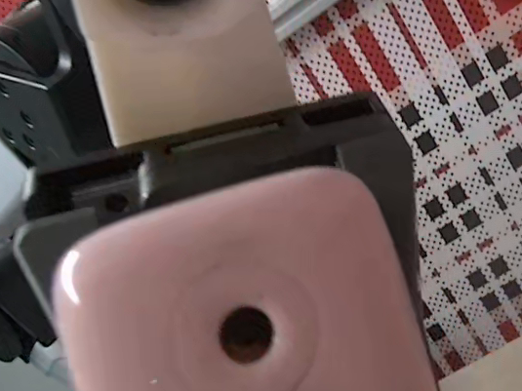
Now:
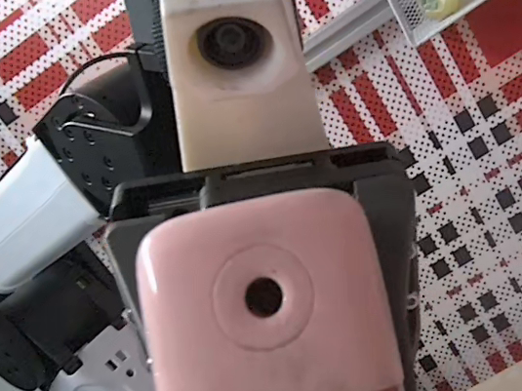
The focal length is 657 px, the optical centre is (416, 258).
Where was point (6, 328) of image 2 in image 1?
out of view
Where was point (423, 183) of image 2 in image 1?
[429, 142]
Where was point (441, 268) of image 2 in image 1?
[449, 233]
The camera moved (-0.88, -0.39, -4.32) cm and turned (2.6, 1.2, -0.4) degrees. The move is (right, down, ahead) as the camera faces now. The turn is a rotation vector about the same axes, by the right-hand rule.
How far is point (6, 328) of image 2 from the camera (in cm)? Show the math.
Match in image 1: out of view, so can't triangulate
Depth by eye ≈ 50.1 cm
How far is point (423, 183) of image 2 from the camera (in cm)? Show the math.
Match in image 1: (429, 142)
Lens distortion: small, but non-square pixels can throw off triangulation
Depth by eye ≈ 78.9 cm
